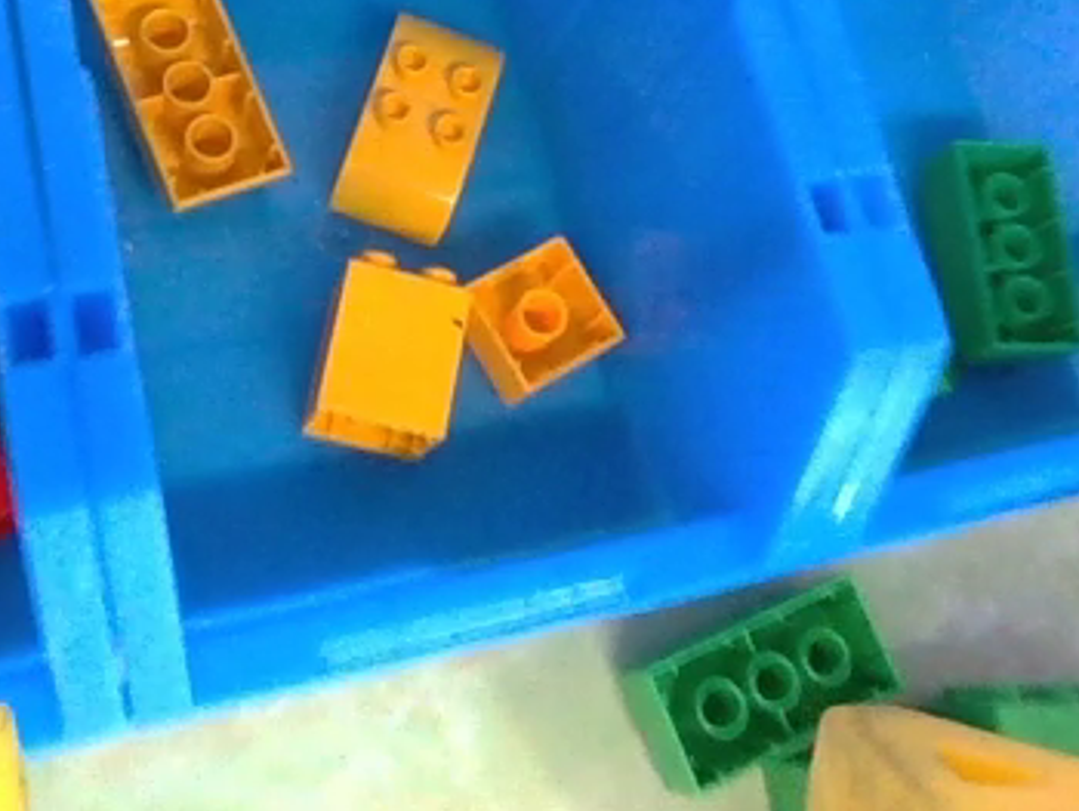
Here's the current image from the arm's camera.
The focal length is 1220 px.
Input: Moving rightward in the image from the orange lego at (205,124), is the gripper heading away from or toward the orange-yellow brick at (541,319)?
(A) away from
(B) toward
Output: B
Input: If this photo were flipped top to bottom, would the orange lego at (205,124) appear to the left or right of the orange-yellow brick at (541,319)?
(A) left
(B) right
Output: A
